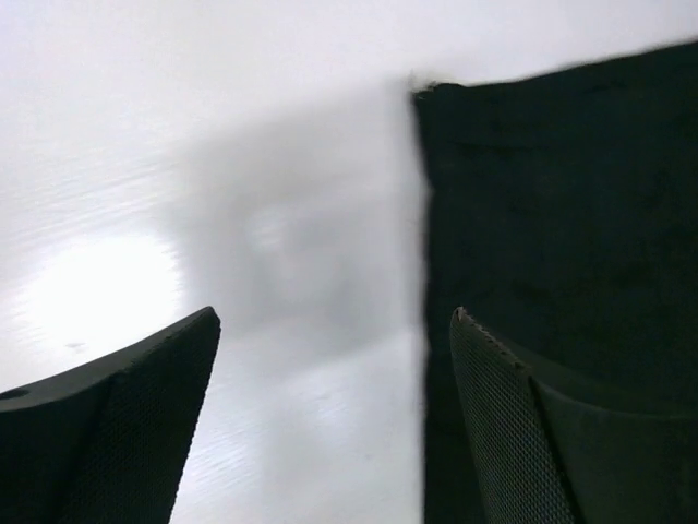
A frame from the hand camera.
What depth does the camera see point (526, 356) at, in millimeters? 100 millimeters or so.
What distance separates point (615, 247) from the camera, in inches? 12.7 inches, roughly.
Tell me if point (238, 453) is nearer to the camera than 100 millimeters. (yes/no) No
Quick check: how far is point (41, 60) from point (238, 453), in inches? Around 9.9 inches, point to point.
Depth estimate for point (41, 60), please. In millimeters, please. Roughly 225 millimeters from the viewpoint.
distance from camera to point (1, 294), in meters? Point (1, 294) sits about 0.230 meters away.
